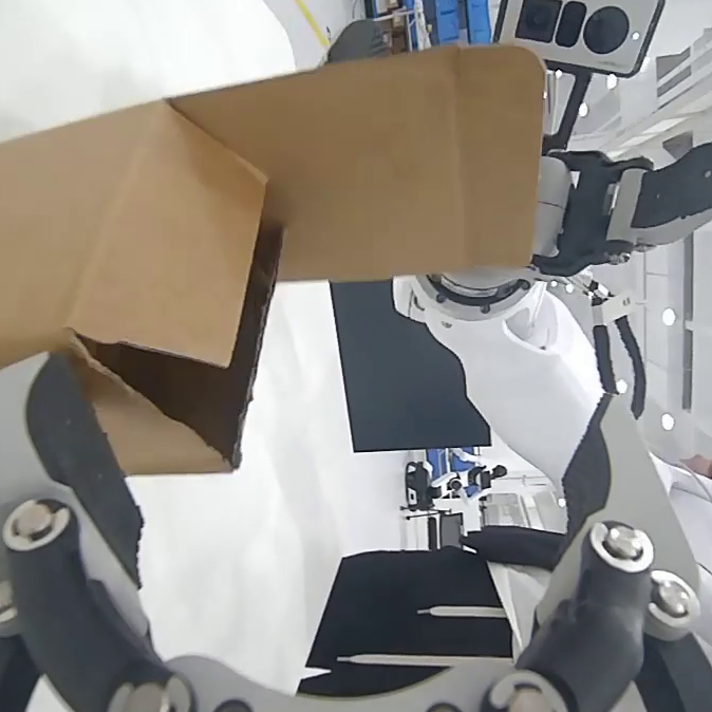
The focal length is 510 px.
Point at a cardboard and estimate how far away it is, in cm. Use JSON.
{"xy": [132, 241], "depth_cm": 11.9}
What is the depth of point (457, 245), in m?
0.17
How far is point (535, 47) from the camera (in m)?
0.21
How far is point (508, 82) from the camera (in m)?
0.12
